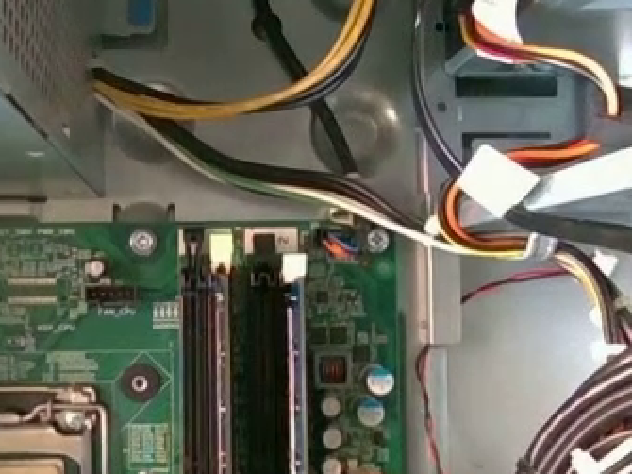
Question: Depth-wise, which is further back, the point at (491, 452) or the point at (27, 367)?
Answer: the point at (491, 452)

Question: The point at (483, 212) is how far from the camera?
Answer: 20.6 cm

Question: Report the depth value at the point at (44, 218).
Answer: 22.6 cm

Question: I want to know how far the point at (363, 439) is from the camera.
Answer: 23.0 cm

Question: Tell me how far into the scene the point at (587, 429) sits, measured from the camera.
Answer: 19.0 cm

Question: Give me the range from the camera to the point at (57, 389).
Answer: 21.4 cm

